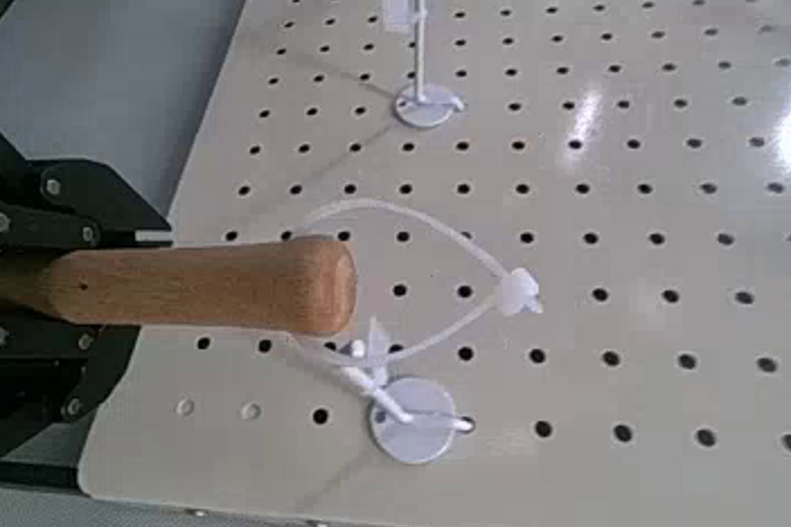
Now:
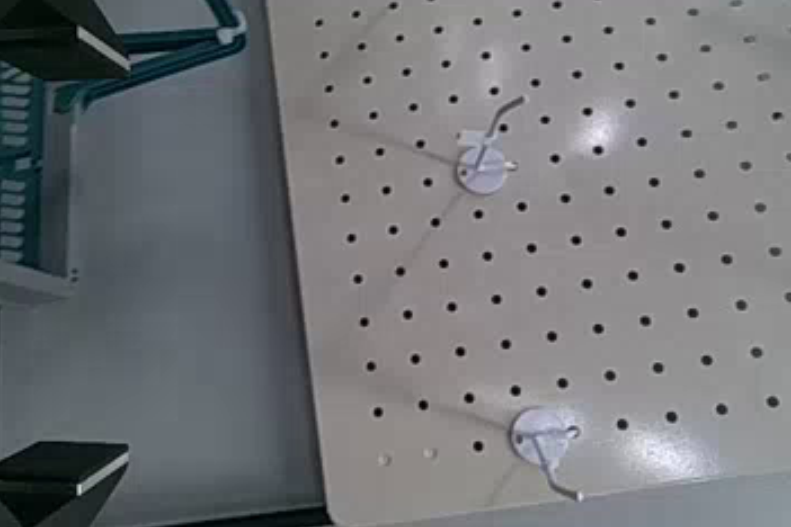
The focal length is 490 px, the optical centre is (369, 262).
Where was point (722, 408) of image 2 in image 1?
[706, 436]
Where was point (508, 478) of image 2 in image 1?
[348, 473]
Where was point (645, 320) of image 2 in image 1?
[600, 294]
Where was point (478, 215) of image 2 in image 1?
[408, 147]
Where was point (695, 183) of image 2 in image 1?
[687, 152]
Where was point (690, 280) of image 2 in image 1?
[671, 255]
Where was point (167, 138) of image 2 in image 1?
[124, 63]
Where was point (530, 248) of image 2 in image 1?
[462, 189]
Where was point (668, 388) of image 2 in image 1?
[623, 391]
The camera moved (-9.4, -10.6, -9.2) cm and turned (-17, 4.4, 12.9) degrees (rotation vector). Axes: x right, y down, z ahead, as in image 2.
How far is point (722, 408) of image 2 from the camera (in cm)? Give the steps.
Same point in image 1: (706, 436)
Lens distortion: small
With the camera's turn undone = (706, 436) rotated by (17, -4.4, -12.9) degrees = (655, 213)
Parallax in y = 213 - 408 = -195 px
Pixels from centre = 213 - 262 = -49 px
Depth = (focal length · move down - pixels from centre · move ahead) / parallax = (490 · (-10.6) - (-49) · (-9.2)) / (-195) = (-5194 - 450.8) / (-195) = -5644.8 / (-195) = 28.9 cm
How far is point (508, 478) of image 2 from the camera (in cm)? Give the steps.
Same point in image 1: (348, 473)
Lens distortion: small
With the camera's turn undone = (348, 473) rotated by (17, -4.4, -12.9) degrees = (342, 321)
Parallax in x = 342 - 508 = -166 px
Pixels from centre = 342 - 369 = -27 px
Depth = (focal length · move right - pixels from centre · move ahead) / parallax = (490 · (-9.4) - (-27) · (-9.2)) / (-166) = (-4606 - 248.4) / (-166) = -4854.4 / (-166) = 29.2 cm
